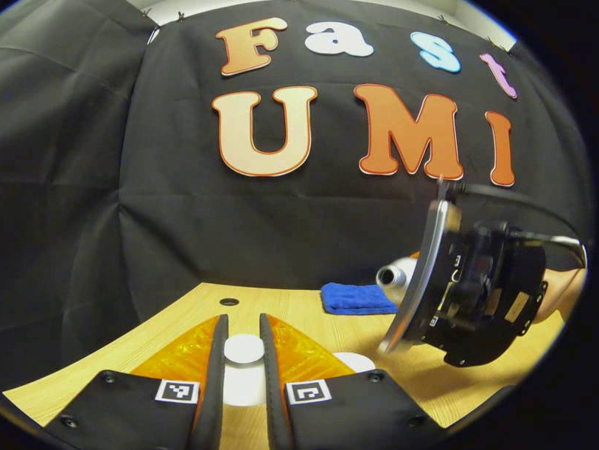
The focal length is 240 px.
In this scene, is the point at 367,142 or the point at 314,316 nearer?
the point at 314,316

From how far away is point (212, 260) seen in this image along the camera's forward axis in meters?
0.734

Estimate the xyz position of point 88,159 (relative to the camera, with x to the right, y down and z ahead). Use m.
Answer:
(-0.554, -0.204, 0.422)

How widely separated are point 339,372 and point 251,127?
28.29 inches

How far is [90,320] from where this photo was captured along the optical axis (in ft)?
1.330

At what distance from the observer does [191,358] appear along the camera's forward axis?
8.4 centimetres

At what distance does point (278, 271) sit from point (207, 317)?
0.296 meters

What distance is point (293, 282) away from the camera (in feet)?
2.453

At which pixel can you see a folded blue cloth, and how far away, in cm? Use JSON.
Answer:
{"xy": [353, 298], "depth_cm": 62.7}

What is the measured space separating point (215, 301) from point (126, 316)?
13.59 inches

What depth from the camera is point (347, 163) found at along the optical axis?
0.659 m

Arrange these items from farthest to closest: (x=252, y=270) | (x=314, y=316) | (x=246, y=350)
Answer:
1. (x=252, y=270)
2. (x=314, y=316)
3. (x=246, y=350)

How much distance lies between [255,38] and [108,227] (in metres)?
0.904

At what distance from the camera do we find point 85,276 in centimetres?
41.7

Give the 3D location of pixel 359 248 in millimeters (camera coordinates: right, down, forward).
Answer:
(189, 80, 711)

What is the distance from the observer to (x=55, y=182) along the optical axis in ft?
1.026

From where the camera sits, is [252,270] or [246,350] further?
[252,270]

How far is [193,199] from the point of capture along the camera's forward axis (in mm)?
684
